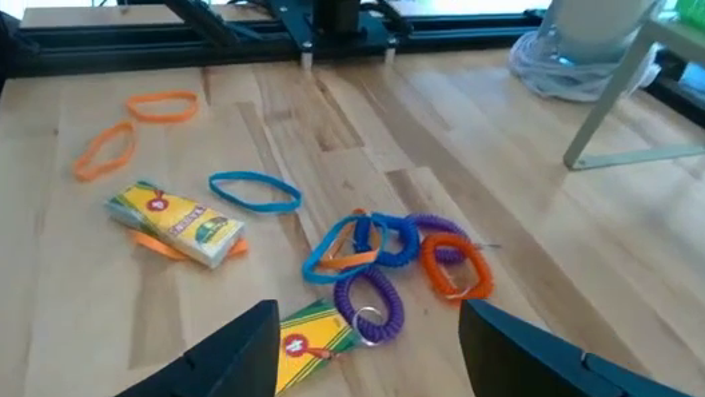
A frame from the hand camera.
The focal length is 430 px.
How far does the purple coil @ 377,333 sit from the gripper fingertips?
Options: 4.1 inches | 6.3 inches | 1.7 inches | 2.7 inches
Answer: 6.3 inches
